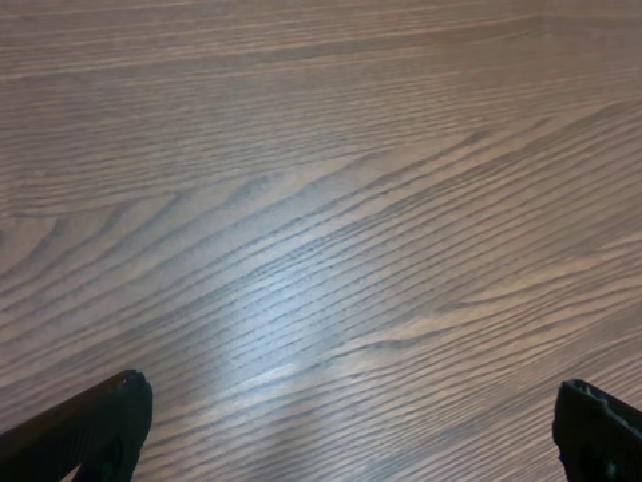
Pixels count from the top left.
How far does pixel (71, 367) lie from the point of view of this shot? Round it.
Approximately 9 in.
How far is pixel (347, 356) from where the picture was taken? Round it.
11 in, roughly.
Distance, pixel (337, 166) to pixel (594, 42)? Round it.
Somewhere around 12 in.
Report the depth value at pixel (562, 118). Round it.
14 in or so.
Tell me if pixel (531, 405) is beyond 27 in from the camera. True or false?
False.
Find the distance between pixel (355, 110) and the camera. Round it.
13 in, roughly.
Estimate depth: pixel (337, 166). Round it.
That's 12 in.
